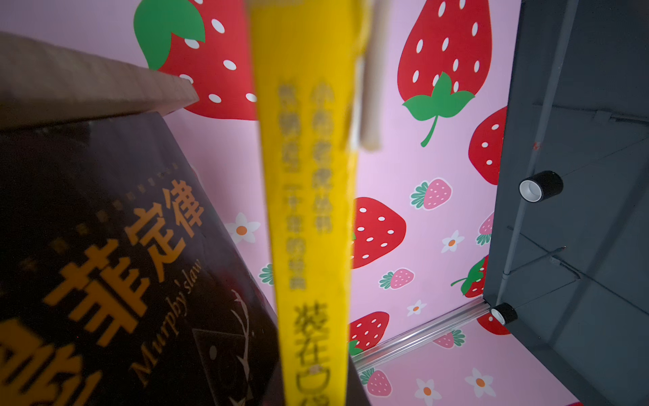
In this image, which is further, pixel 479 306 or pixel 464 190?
pixel 479 306

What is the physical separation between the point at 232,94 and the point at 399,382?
30.40 inches

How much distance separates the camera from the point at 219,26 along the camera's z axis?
10.76 inches

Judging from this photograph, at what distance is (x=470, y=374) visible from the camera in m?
0.605

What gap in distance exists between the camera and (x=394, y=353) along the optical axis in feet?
2.274

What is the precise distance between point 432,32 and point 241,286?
0.411m

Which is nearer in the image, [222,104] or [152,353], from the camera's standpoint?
[152,353]

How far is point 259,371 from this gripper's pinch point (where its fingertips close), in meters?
0.077

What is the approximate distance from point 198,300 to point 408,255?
0.521 metres

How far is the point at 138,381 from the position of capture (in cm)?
7.3

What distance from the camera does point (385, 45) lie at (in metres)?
0.328

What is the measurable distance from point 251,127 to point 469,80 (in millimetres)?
370

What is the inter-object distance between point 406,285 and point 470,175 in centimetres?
29.3

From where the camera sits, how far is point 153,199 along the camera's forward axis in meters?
0.106

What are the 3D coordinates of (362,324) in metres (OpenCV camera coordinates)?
(0.132, 0.290, 0.635)

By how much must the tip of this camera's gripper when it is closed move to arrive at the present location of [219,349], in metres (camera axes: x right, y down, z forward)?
(-0.048, 0.014, 0.023)

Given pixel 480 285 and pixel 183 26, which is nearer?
pixel 183 26

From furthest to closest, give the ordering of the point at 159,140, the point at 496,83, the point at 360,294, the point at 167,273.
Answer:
the point at 360,294 > the point at 496,83 > the point at 159,140 > the point at 167,273

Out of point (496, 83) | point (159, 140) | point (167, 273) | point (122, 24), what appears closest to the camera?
point (167, 273)

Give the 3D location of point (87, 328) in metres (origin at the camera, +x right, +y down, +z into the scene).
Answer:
(-0.065, 0.030, 0.064)

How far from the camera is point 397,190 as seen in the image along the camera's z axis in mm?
451

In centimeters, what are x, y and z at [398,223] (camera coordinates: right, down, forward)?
(17.9, 1.9, 49.2)

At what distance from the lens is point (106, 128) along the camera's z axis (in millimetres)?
90

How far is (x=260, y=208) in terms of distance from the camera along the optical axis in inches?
15.71

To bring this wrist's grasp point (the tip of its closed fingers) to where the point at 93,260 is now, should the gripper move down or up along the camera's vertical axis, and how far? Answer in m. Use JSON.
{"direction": "up", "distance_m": 0.037}

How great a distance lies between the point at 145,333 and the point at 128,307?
11 millimetres

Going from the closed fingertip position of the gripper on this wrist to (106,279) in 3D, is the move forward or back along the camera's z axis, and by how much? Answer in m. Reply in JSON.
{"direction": "back", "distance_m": 0.020}
